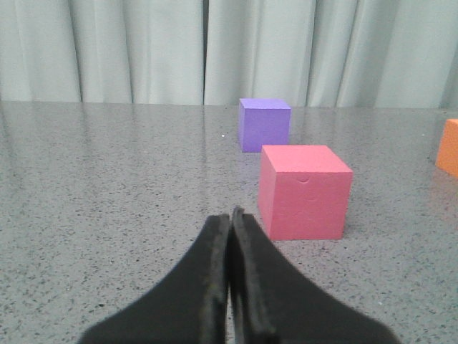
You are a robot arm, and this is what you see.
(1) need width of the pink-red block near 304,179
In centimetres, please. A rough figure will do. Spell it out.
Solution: eight centimetres
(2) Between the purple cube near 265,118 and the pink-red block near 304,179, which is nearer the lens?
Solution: the pink-red block
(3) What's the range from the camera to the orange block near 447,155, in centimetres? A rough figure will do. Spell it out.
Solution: forty-three centimetres
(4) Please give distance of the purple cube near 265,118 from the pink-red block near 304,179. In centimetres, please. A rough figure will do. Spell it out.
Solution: twenty centimetres
